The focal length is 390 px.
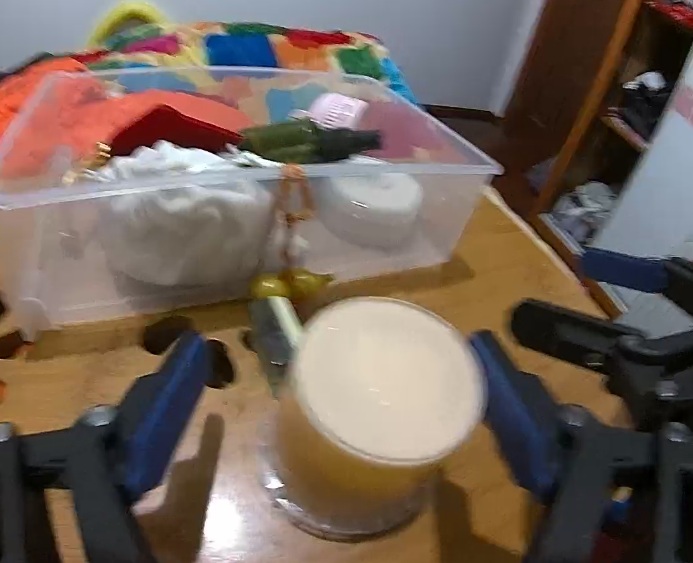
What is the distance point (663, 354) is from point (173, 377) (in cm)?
13.8

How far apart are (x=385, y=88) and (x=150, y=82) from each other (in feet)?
0.580

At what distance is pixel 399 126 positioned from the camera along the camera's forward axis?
269 millimetres

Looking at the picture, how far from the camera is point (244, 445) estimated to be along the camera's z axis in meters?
0.138

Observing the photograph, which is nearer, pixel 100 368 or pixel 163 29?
pixel 100 368

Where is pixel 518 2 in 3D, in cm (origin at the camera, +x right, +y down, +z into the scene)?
(103.8, -159.6, 168.9)

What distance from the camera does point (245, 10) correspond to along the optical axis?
130.9cm

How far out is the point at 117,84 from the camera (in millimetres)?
204

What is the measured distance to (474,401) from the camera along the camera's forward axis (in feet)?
0.317

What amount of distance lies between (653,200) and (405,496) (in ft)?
4.461

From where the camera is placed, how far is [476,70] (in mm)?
2019

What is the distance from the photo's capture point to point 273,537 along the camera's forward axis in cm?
11.4

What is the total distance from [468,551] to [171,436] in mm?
119

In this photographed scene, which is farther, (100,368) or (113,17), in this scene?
(113,17)

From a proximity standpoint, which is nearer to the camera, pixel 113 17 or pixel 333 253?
pixel 333 253

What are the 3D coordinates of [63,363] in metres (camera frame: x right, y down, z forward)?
(-0.123, 0.040, 0.136)

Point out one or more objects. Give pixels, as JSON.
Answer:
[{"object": "glass jar", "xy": [371, 420]}]

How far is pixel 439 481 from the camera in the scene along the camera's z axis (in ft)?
0.470
